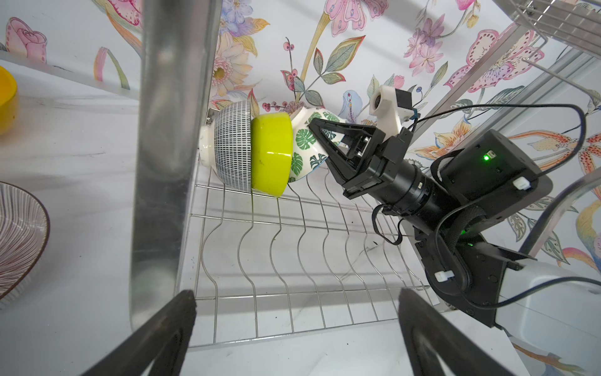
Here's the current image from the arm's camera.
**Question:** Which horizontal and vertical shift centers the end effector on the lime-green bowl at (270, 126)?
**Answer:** 30 mm to the left / 30 mm up

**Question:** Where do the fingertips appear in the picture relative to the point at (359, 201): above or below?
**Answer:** below

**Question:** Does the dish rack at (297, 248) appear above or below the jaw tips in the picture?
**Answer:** above

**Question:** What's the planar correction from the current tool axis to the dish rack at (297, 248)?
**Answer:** 3 mm to the right / 137 mm down

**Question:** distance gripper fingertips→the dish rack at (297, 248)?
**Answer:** 228 mm

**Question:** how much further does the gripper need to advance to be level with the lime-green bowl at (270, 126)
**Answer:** 199 mm

